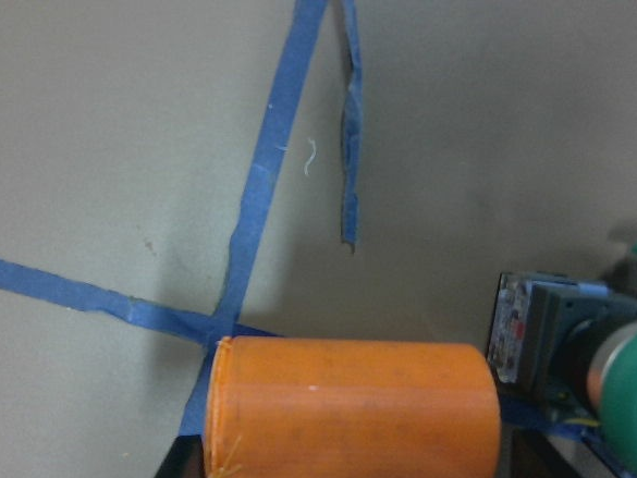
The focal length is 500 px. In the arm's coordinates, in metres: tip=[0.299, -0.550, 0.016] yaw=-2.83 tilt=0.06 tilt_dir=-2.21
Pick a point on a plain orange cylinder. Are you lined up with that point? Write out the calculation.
Plain orange cylinder: pixel (355, 417)
Spot straight below the gripper: (352, 444)
Gap right in the picture ~ -0.001 m
Gap up in the picture ~ 0.017 m
Picture right, in the arm's axes = (cos(yaw), sin(yaw)) = (cos(-2.83), sin(-2.83)) = (-0.952, -0.307)
Picture up, in the arm's axes = (-sin(yaw), cos(yaw)) = (0.307, -0.952)
Move = gap right * picture right + gap up * picture up = -0.001 * (-0.952, -0.307) + 0.017 * (0.307, -0.952) = (0.006, -0.016) m
New position = tip + move = (0.299, -0.550) + (0.006, -0.016) = (0.305, -0.566) m
Length of the move = sqrt(0.006**2 + (-0.016)**2) = 0.017 m
Lined up (within 0.02 m)? 0.017 < 0.02, so yes
